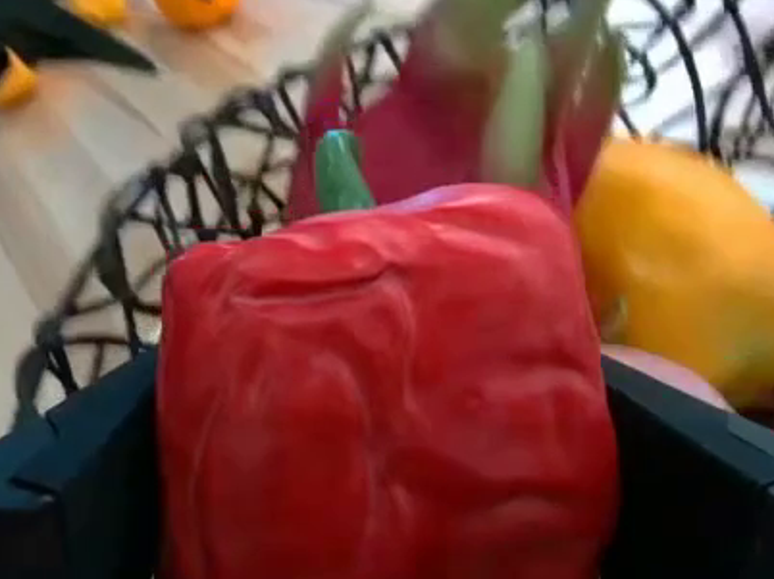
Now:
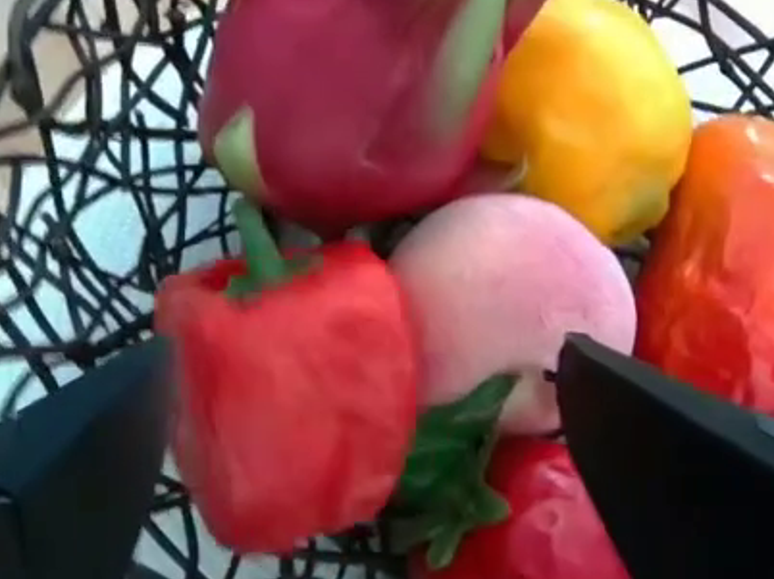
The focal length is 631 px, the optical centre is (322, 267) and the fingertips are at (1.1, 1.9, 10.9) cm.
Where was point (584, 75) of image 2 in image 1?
[662, 218]
